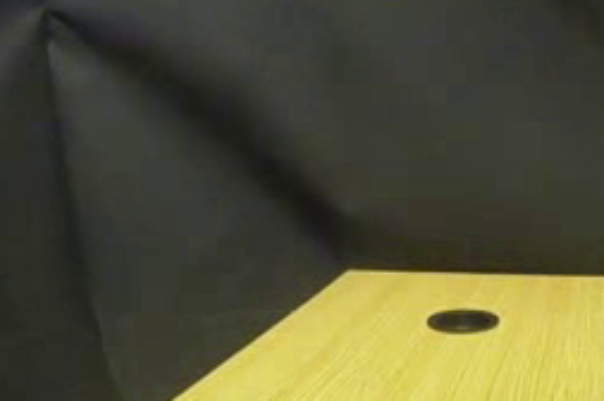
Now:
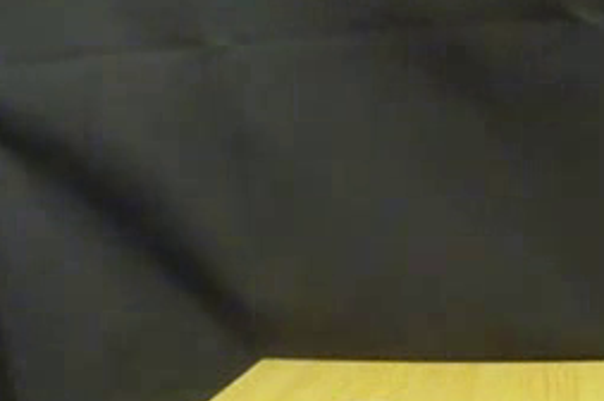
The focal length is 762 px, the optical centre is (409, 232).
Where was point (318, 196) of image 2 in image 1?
[416, 107]
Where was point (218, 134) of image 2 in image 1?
[316, 44]
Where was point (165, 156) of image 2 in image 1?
[262, 66]
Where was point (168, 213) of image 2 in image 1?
[262, 123]
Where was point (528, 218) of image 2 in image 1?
out of view
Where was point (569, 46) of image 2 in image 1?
out of view
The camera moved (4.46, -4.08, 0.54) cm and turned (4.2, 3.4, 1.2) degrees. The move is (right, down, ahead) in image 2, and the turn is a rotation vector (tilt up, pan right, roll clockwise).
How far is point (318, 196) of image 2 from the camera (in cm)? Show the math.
In image 1: (416, 107)
Lens distortion: too large to triangulate
Depth by eye ≈ 66.2 cm
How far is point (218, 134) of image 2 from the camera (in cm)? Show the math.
In image 1: (316, 44)
Lens distortion: too large to triangulate
Depth by eye ≈ 65.6 cm
